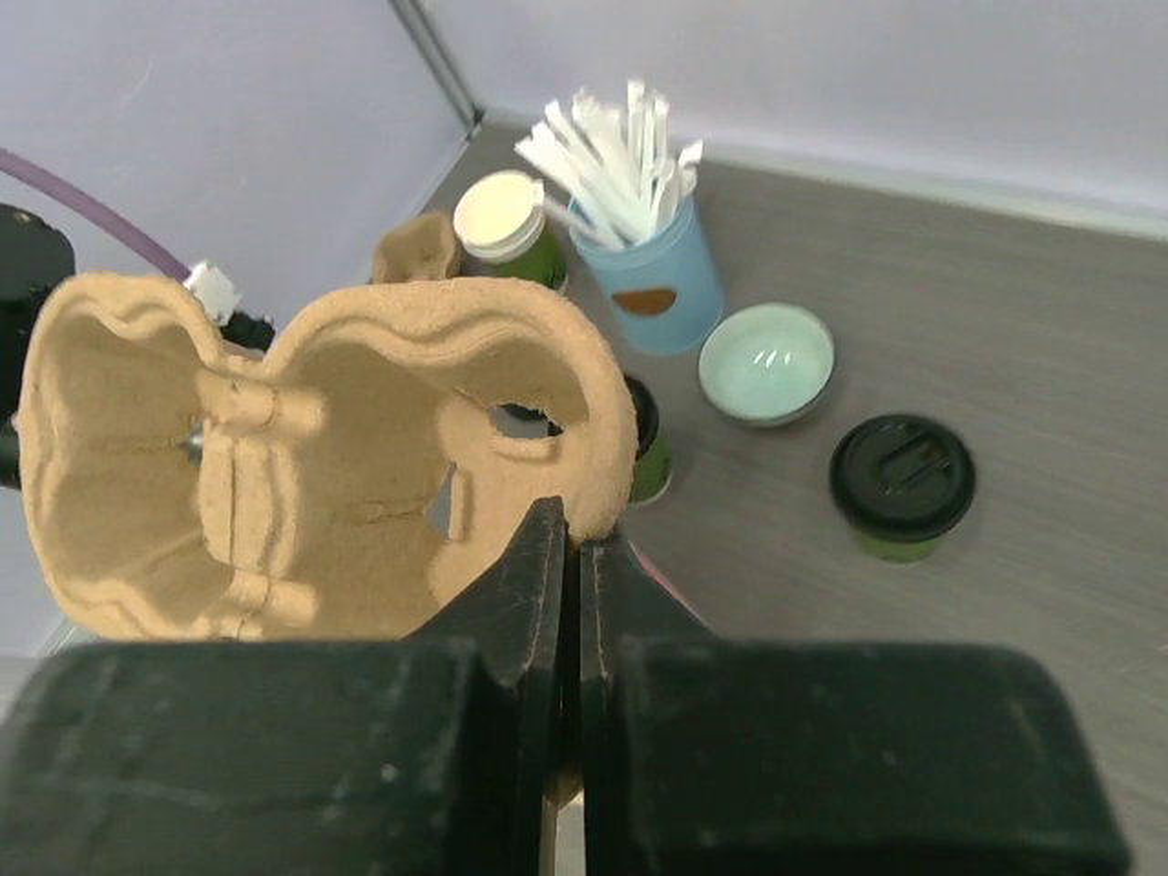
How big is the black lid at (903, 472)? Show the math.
Actual size: about 8.1 cm
Opposite edges: (903, 415), (903, 541)
Size in pixels = 541 - 415 = 126 px
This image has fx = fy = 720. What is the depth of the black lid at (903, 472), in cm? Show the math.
Distance = focal length * actual size / size in pixels = 720 * 8.1 / 126 = 46.3 cm
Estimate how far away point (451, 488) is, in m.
0.19
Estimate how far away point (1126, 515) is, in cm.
50.2
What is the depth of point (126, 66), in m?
0.68
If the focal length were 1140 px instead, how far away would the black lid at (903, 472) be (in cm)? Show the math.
Distance = focal length * actual size / size in pixels = 1140 * 8.1 / 126 = 73.3 cm
